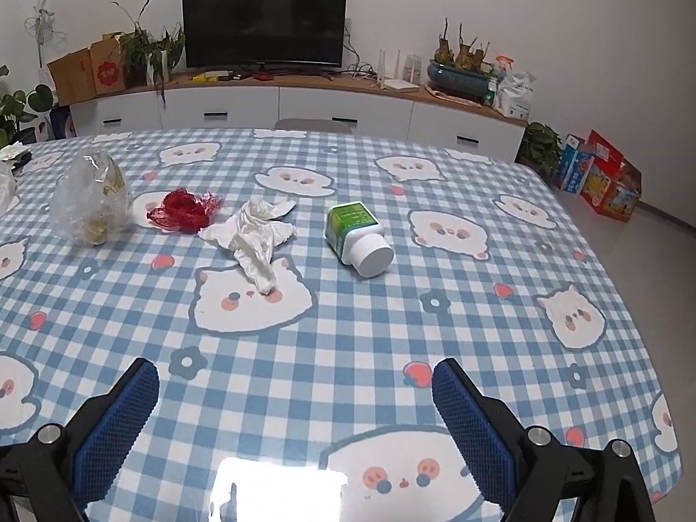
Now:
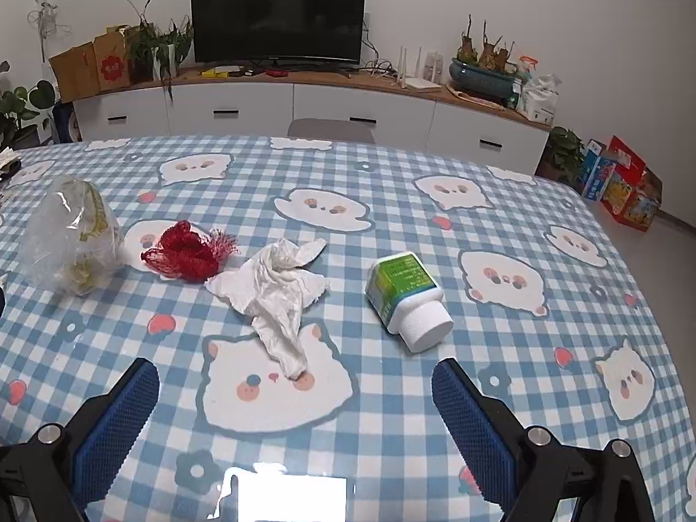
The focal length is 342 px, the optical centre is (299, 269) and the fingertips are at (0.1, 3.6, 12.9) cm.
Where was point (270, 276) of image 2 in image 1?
[248, 219]
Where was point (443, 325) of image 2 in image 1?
[381, 250]
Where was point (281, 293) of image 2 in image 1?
[257, 233]
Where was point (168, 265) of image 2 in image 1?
[169, 221]
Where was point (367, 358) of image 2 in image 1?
[325, 281]
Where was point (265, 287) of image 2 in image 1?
[244, 228]
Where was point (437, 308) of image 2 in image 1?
[377, 238]
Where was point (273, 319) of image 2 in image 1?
[250, 248]
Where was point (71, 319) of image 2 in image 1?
[87, 264]
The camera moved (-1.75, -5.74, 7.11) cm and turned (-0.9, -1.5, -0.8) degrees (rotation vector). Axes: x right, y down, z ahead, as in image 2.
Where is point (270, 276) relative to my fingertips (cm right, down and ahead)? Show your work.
Same point in image 1: (248, 219)
Lens distortion: small
Without the rotation = (248, 219) rotated by (0.9, 1.5, 0.8) degrees = (258, 213)
Parallax in y = 213 − 276 = -63 px
Pixels from centre = 213 − 269 = -56 px
Depth = (focal length × move down − pixels from centre × move ahead) ÷ parallax = (342 × (-5.74) − (-56) × 7.11) ÷ (-63) = (-1963.08 − (-398.16)) ÷ (-63) = -1564.92 ÷ (-63) = 24.8 cm
Right of the camera = (x − centre x) × depth ÷ focal length = (270 − 299) × 24.8 ÷ 342 = -2.1 cm
Down from the camera = (y − centre y) × depth ÷ focal length = (276 − 269) × 24.8 ÷ 342 = 0.5 cm
From the fingertips = (right, down, depth) − fingertips = (-2.1, 0.5, 24.8) − (0.1, 3.6, 12.9) = (-2.2, -3.1, 11.9) cm
Between the fingers? no
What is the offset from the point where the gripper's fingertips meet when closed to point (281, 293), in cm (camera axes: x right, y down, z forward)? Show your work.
Same point in image 1: (257, 233)
Lens distortion: small
Without the rotation = (257, 233) rotated by (0.9, 1.5, 0.8) degrees = (267, 227)
Parallax in y = 227 − 293 = -66 px
Pixels from centre = 227 − 269 = -42 px
Depth = (focal length × move down − pixels from centre × move ahead) ÷ parallax = (342 × (-5.74) − (-42) × 7.11) ÷ (-66) = (-1963.08 − (-298.62)) ÷ (-66) = -1664.46 ÷ (-66) = 25.2 cm
Right of the camera = (x − centre x) × depth ÷ focal length = (281 − 299) × 25.2 ÷ 342 = -1.3 cm
Down from the camera = (y − centre y) × depth ÷ focal length = (293 − 269) × 25.2 ÷ 342 = 1.8 cm
From the fingertips = (right, down, depth) − fingertips = (-1.3, 1.8, 25.2) − (0.1, 3.6, 12.9) = (-1.4, -1.8, 12.3) cm
Between the fingers? no
